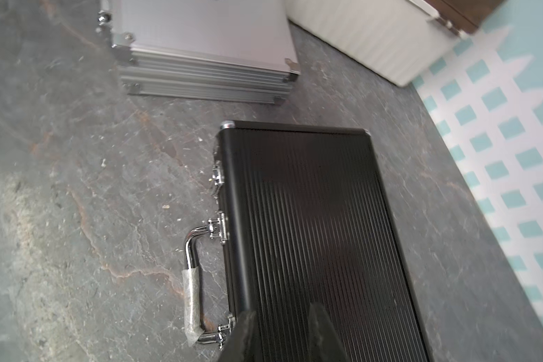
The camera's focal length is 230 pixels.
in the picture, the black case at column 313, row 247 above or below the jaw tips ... above
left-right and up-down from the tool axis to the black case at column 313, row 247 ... right 1.3 in, down 2.5 in
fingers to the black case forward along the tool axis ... 5.1 in
